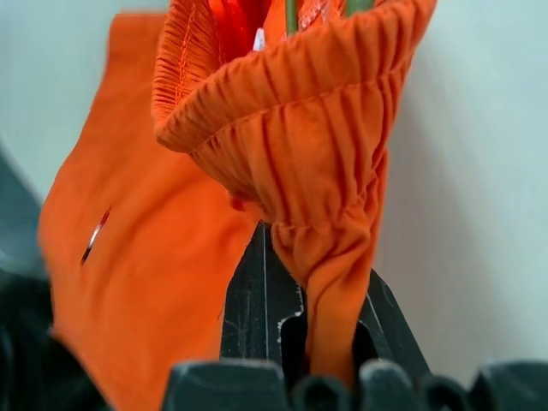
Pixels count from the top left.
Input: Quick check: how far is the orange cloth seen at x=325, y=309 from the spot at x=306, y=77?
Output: Roughly 39 millimetres in a straight line.
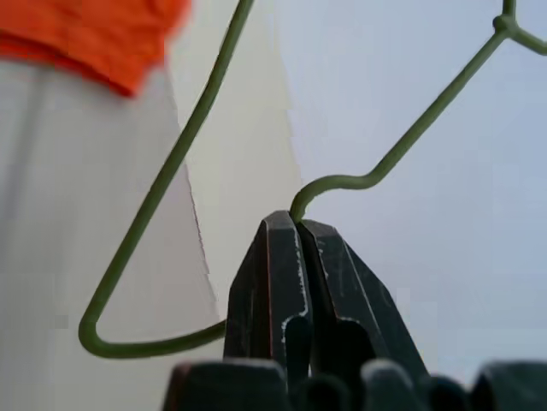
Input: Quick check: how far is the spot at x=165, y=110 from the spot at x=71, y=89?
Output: Roughly 101 millimetres in a straight line.
